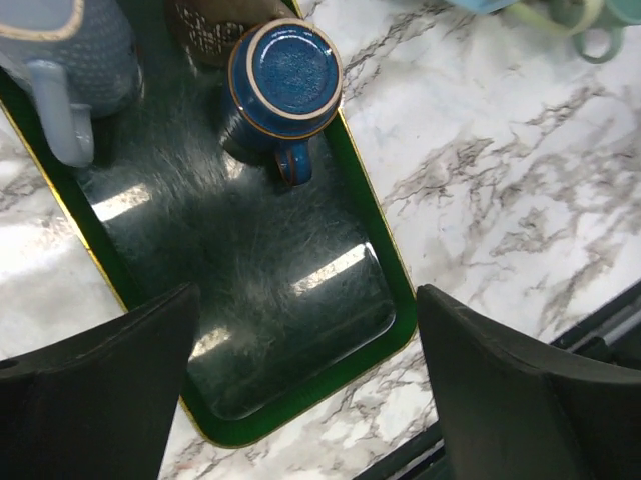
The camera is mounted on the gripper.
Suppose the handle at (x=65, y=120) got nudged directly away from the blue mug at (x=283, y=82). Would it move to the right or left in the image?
Left.

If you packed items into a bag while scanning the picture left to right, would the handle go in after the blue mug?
No.

